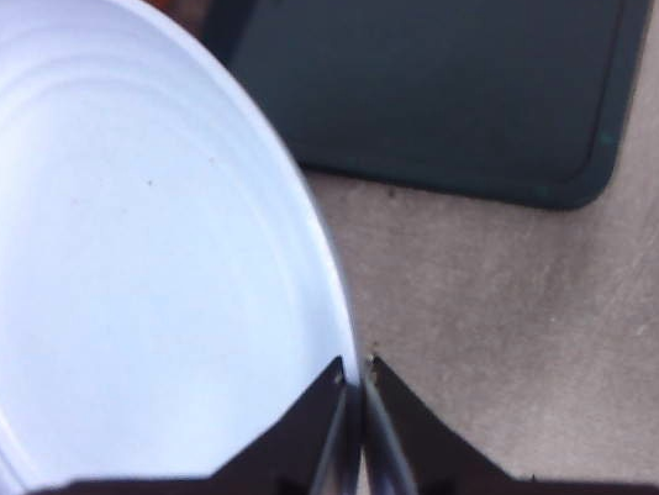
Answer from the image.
What's the distance between pixel column 580, row 151 and the blue plate near column 126, row 279, in inches? Leave out the unit.
9.2
What's the distance between pixel column 148, row 125 and pixel column 200, row 216, in inches? Leave out the unit.
1.1
What's the distance between pixel column 194, row 422 and pixel column 317, row 194, in inches? Leave out the unit.
7.3
What's the distance between pixel column 32, row 64 and pixel column 409, row 249, in inches? Leave out the unit.
7.9
Does the camera see pixel column 317, row 194 from a shorter distance than pixel column 194, row 422? Return a boolean.
False
